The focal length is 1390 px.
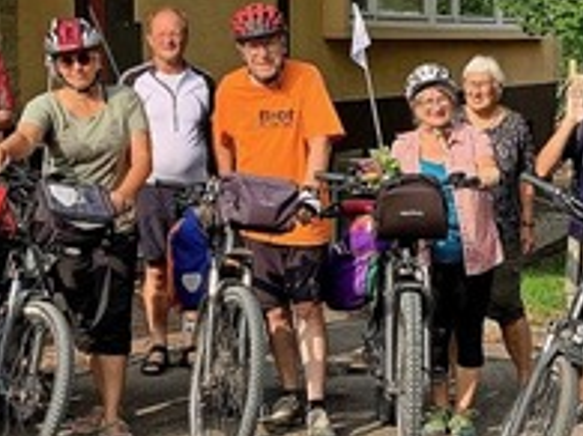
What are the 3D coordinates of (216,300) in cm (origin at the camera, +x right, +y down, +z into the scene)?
(-27, 30, 505)

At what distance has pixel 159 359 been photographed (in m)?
6.59

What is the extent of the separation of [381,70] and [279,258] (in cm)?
913

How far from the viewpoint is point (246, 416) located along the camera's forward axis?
4896 millimetres

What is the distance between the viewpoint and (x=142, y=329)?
25.6 feet

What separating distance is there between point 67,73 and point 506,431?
2.12 m

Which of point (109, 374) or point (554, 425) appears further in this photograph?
point (109, 374)

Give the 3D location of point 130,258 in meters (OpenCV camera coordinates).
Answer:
(-0.61, 0.15, 5.34)

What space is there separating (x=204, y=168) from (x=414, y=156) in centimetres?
98

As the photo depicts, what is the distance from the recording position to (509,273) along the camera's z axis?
5723 millimetres

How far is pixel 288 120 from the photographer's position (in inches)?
214

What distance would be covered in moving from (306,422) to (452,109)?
1.44 metres

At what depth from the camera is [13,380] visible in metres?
4.98

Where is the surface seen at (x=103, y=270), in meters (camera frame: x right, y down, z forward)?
(-0.71, 0.20, 5.27)

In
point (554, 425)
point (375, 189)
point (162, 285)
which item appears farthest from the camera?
point (162, 285)

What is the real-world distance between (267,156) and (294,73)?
1.14ft

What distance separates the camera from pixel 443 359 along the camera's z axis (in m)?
5.79

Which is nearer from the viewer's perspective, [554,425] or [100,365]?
[554,425]

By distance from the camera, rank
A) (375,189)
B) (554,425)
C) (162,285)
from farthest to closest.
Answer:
(162,285) > (375,189) > (554,425)

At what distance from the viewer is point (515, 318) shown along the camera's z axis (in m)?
5.80

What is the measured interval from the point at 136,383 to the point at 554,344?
274 centimetres

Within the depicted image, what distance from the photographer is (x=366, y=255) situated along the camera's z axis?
217 inches

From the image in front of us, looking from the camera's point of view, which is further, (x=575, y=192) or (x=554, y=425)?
(x=575, y=192)
